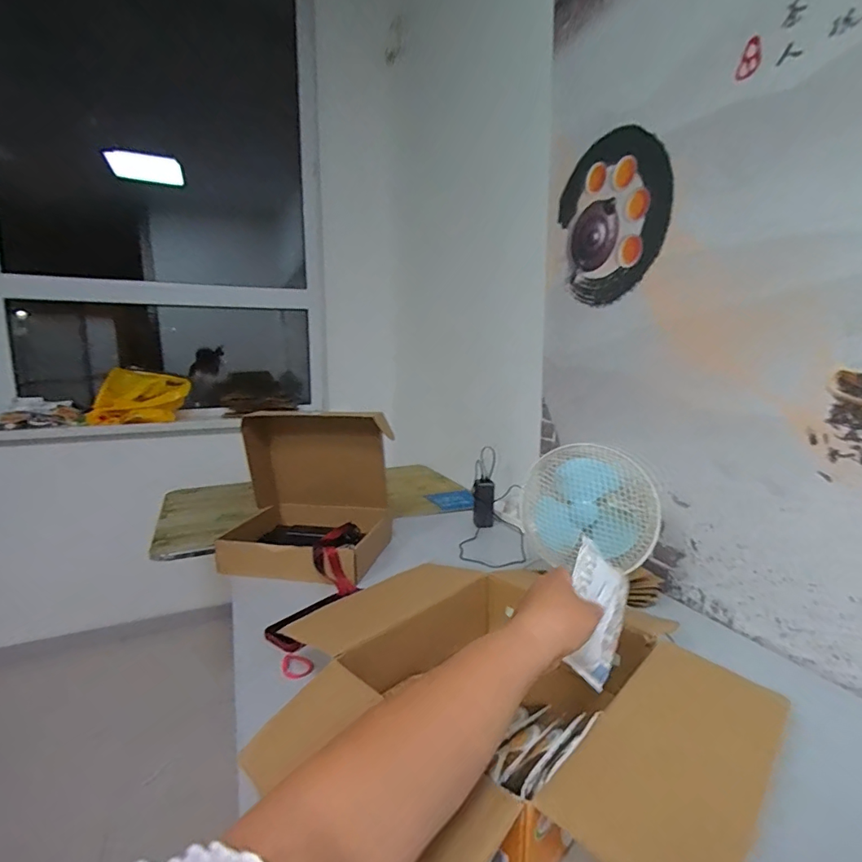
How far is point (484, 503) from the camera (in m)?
1.346
